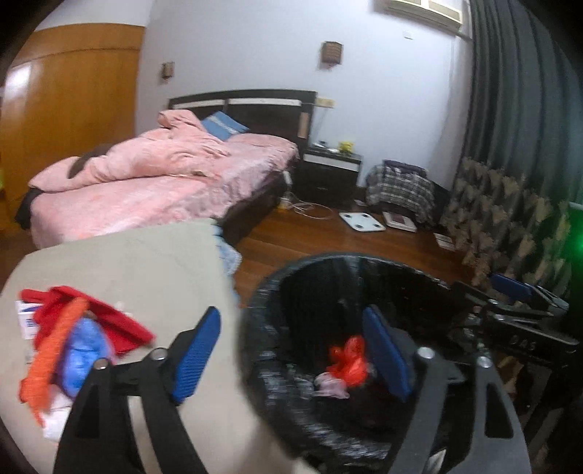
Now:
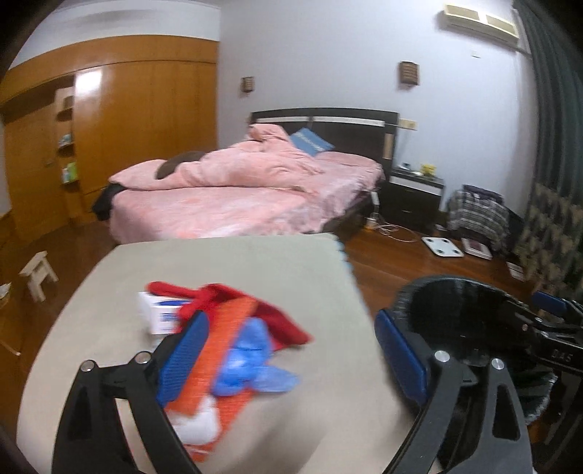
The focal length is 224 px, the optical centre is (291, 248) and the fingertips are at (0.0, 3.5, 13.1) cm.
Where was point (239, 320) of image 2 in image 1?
[69, 322]
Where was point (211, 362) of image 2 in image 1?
[46, 363]
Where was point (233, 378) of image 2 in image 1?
[75, 379]
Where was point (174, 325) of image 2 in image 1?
[36, 330]
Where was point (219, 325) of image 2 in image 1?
[57, 327]
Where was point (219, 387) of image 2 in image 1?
[69, 388]
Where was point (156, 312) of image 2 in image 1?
[22, 319]
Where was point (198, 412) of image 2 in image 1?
[53, 411]
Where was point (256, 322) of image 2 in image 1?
[88, 323]
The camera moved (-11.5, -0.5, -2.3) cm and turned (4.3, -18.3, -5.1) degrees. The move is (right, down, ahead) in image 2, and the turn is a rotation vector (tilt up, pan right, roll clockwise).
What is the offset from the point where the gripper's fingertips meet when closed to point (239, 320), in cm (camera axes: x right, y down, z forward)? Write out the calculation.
Same point in image 1: (69, 322)
Lens distortion: too large to triangulate
Estimated depth ≈ 19.6 cm
Right of the camera ≈ -4.8 cm
Down from the camera ≈ 6.6 cm
Offset = (right, down, depth) − fingertips = (-4.8, 6.6, 19.6) − (0.0, 3.5, 13.1) = (-4.8, 3.1, 6.5) cm
Between the fingers? no
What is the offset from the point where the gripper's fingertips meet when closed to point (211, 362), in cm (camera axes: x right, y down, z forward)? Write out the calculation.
Same point in image 1: (46, 363)
Lens distortion: too large to triangulate
Estimated depth ≈ 15.2 cm
Right of the camera ≈ -6.3 cm
Down from the camera ≈ 9.0 cm
Offset = (right, down, depth) − fingertips = (-6.3, 9.0, 15.2) − (0.0, 3.5, 13.1) = (-6.3, 5.5, 2.1) cm
Between the fingers? no
